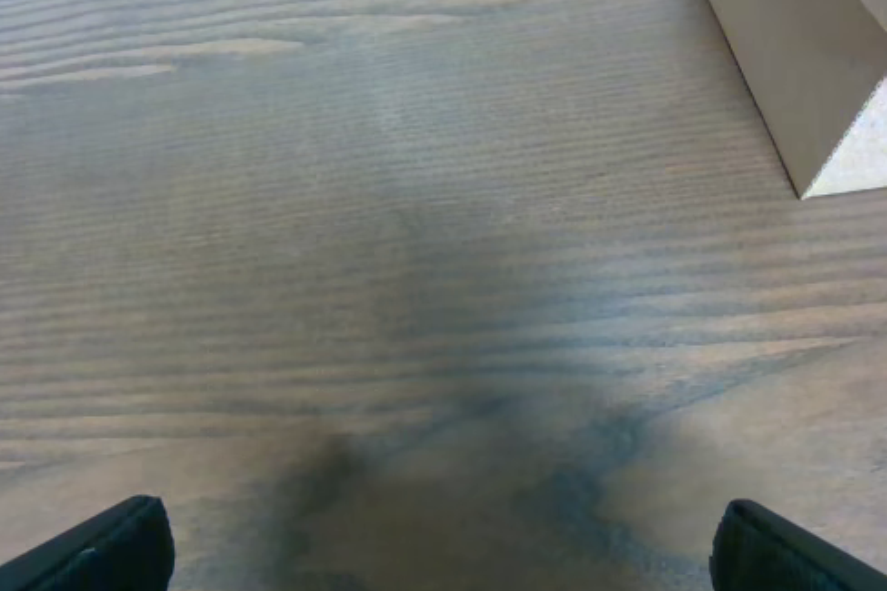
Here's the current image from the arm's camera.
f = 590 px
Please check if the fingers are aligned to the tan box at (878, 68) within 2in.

no

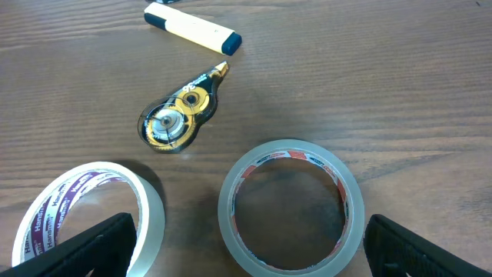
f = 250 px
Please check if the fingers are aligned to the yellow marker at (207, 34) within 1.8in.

no

